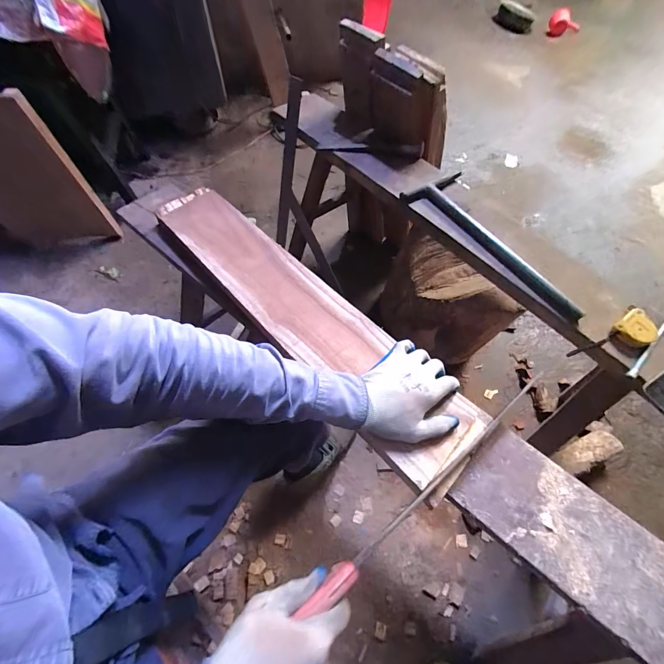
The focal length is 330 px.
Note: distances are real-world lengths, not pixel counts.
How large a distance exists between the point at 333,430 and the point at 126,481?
1.640 feet

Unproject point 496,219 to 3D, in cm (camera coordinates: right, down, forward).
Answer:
(34.8, -23.7, 69.7)

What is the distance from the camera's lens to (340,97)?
1.791 m

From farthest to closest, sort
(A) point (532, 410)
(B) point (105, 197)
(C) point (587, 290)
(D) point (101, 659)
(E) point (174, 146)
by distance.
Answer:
(E) point (174, 146)
(B) point (105, 197)
(A) point (532, 410)
(C) point (587, 290)
(D) point (101, 659)

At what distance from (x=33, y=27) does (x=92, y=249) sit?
63.6 cm

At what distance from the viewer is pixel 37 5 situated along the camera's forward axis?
2.339 feet

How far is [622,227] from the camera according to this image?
1.495 metres

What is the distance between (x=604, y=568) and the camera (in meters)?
0.391

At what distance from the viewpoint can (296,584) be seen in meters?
0.323

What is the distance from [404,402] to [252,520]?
613 millimetres

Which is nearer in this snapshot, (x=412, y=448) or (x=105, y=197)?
(x=412, y=448)

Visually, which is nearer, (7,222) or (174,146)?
(7,222)

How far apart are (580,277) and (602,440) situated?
53.9 centimetres

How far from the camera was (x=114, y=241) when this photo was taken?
1.251 m

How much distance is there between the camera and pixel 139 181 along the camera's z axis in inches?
55.88

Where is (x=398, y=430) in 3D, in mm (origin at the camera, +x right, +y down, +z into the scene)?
(81, 119, 399)

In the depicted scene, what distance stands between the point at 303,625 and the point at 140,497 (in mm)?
243

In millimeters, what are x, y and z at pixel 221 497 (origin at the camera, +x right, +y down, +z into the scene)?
(-145, 217, 432)

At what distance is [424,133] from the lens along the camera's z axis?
771mm

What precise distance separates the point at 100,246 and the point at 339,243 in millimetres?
906

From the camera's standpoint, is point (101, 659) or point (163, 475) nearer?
point (101, 659)

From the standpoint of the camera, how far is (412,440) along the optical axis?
1.342 feet

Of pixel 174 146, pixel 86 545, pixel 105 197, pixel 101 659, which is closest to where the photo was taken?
pixel 101 659
